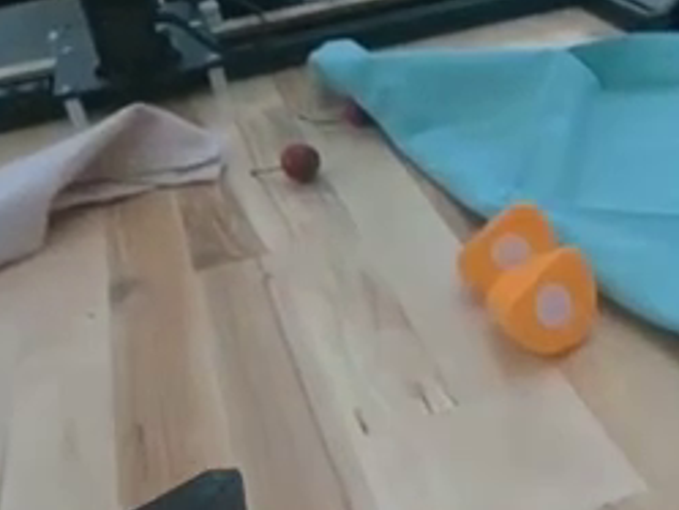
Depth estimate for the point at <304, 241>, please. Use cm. 48.3
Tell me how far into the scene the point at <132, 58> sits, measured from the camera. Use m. 0.706
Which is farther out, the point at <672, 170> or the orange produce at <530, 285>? point at <672, 170>
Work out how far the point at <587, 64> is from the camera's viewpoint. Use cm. 57.0
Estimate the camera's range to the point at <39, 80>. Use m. 0.732
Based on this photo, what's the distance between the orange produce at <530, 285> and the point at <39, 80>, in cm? 51.0
